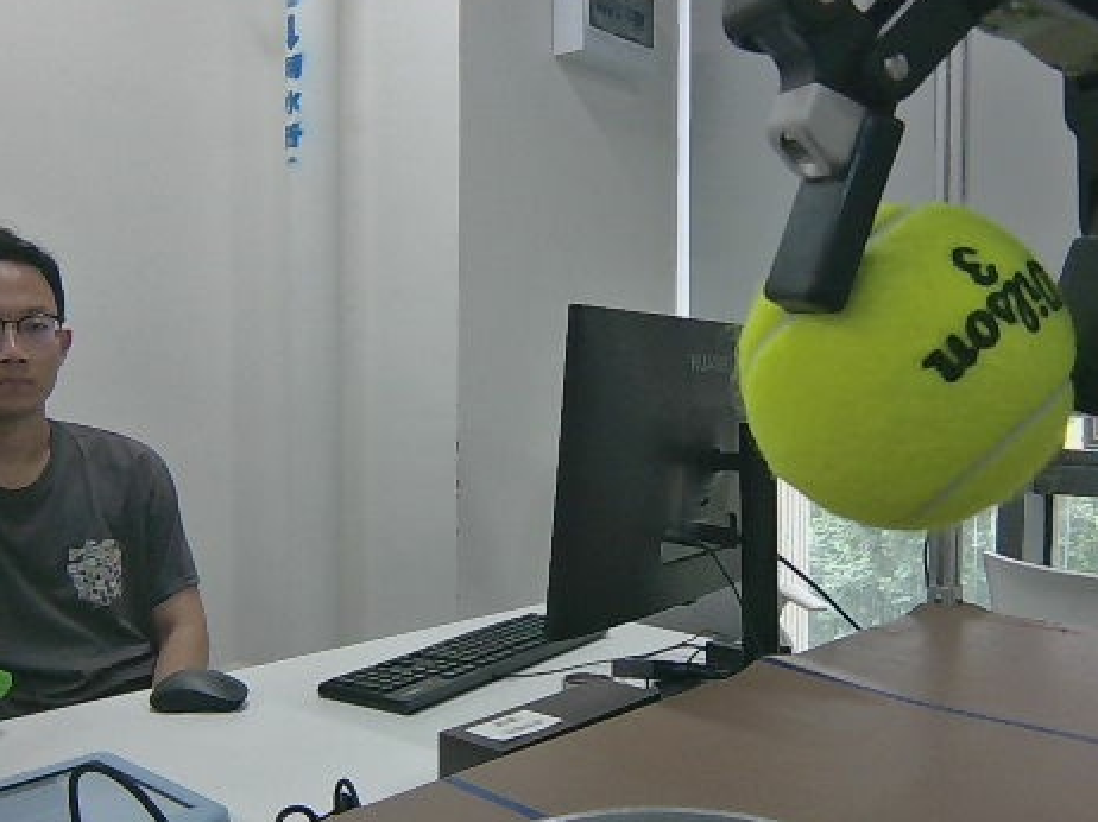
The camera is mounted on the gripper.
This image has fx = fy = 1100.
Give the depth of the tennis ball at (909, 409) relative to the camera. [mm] From where the picture was taken, the tennis ball at (909, 409) is about 204 millimetres away.
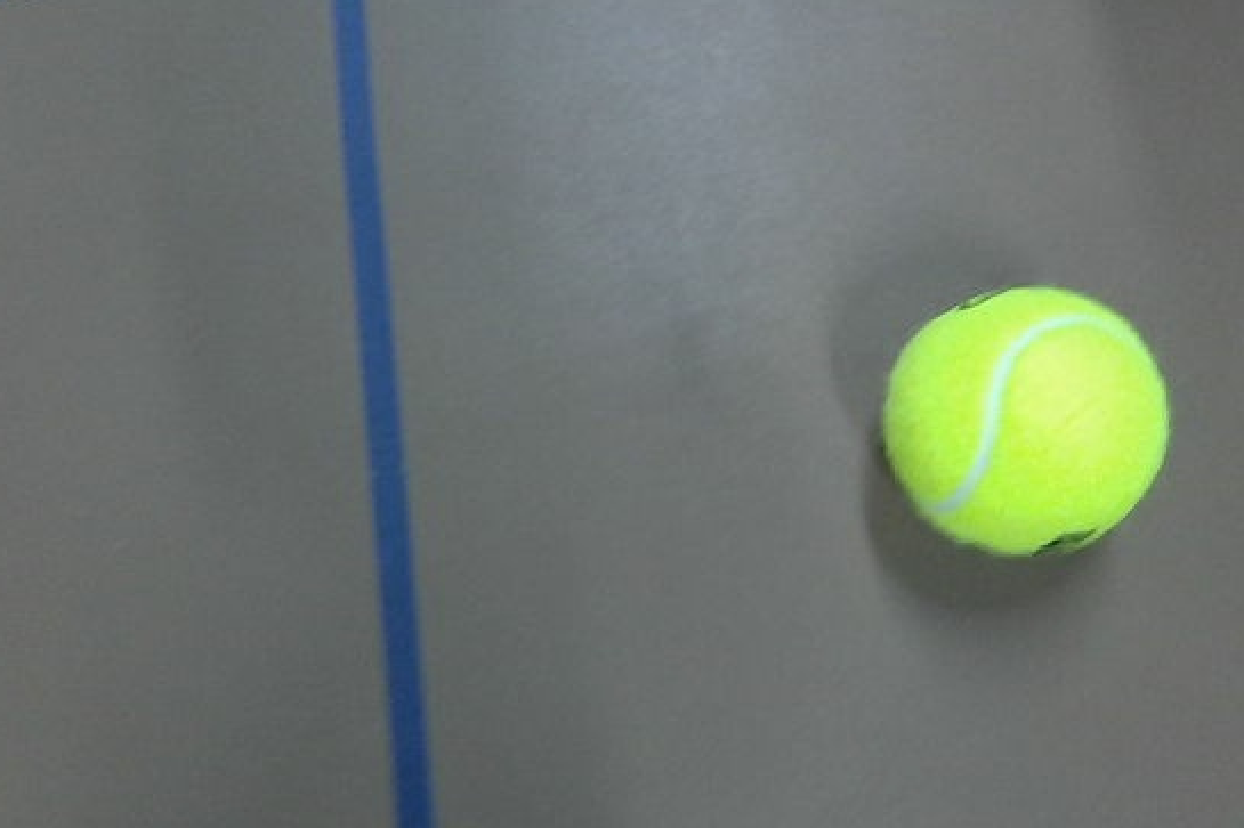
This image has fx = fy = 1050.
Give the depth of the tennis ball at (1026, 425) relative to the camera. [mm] From where the picture was taken, the tennis ball at (1026, 425) is about 249 millimetres away.
